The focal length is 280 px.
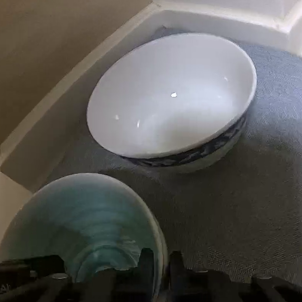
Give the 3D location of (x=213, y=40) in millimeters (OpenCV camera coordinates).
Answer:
(45, -82, 196)

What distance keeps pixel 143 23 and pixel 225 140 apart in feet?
0.54

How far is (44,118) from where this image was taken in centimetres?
22.4

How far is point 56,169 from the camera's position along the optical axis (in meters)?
0.24

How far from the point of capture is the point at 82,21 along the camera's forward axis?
22.4cm

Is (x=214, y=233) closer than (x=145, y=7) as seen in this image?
Yes

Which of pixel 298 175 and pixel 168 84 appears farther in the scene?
pixel 168 84

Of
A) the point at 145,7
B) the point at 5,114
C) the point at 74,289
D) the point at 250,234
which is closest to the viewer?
the point at 74,289

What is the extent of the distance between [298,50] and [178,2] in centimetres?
12.3

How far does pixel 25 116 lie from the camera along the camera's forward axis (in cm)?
22.3

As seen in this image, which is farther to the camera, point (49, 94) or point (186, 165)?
point (49, 94)

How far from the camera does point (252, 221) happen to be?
0.526ft

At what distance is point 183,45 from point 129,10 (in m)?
0.08

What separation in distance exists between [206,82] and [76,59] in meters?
0.12

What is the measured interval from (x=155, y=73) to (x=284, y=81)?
102 mm

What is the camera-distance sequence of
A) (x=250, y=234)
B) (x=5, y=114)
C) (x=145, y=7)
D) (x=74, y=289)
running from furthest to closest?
1. (x=145, y=7)
2. (x=5, y=114)
3. (x=250, y=234)
4. (x=74, y=289)

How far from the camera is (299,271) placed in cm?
13.3

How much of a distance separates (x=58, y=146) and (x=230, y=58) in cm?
16.0

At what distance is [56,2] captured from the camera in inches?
7.82

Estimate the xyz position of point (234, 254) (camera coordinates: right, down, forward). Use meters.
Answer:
(0.049, 0.060, 0.153)

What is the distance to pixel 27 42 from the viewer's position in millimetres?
196

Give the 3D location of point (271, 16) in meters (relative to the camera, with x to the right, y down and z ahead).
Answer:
(0.100, -0.118, 0.207)

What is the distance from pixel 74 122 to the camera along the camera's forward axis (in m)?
0.25
